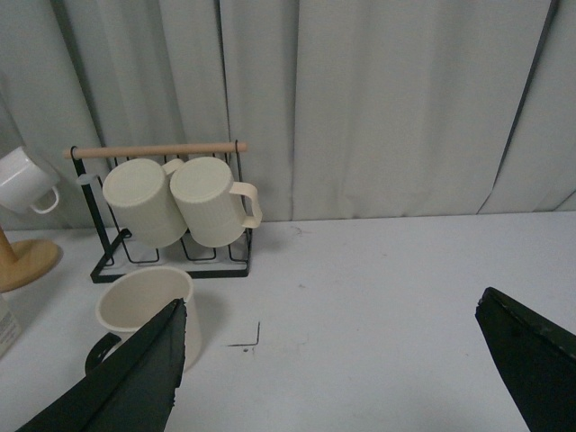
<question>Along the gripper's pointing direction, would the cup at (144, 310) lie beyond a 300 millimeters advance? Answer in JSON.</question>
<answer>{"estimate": false}</answer>
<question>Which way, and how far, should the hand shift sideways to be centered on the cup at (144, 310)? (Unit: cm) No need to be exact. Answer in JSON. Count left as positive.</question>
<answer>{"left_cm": 17}</answer>
